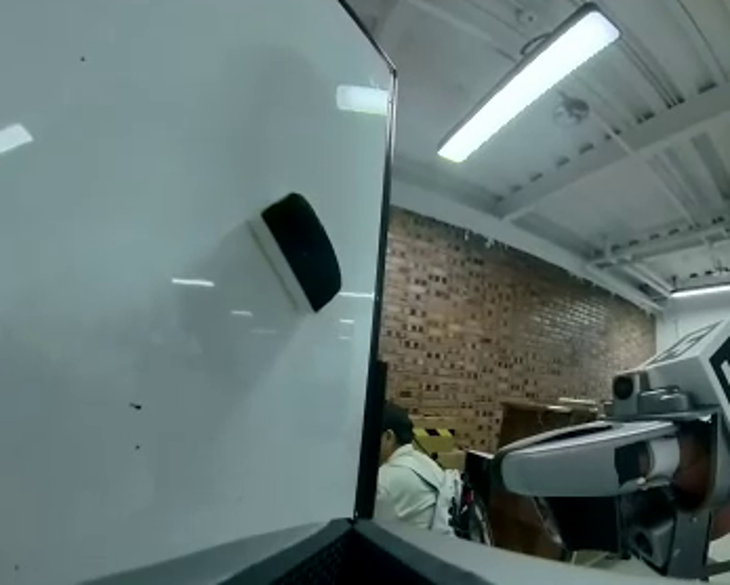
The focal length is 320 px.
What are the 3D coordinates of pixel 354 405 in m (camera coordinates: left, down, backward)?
(0.014, 0.155, -0.418)

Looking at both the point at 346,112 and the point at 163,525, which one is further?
the point at 346,112

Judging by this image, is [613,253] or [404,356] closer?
[404,356]

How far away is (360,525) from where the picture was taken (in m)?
0.086

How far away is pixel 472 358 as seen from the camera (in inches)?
113.35

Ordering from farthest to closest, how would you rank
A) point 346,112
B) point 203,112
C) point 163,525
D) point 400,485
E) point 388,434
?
point 388,434
point 400,485
point 346,112
point 203,112
point 163,525

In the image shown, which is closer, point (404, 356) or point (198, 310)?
point (198, 310)

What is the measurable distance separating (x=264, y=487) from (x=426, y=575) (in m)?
0.274

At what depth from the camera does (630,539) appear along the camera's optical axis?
12.7 cm

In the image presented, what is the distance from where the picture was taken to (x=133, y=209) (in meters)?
0.206

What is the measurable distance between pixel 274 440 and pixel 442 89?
2.534 m

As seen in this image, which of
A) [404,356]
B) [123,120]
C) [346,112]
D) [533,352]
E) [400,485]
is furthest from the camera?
[533,352]

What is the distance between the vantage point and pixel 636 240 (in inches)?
127.25

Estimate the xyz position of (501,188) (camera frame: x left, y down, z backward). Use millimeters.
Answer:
(-1380, -1102, -3182)

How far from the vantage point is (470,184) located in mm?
3198

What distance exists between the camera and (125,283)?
196mm

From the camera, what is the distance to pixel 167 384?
0.210m

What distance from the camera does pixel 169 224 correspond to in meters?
0.229

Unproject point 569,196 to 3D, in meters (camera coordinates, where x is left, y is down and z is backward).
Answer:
(-1.997, -1.026, -2.928)

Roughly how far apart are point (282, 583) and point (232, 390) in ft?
0.751

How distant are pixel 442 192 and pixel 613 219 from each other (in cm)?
187.7

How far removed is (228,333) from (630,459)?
29.7 cm

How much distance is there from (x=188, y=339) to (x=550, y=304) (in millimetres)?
3878
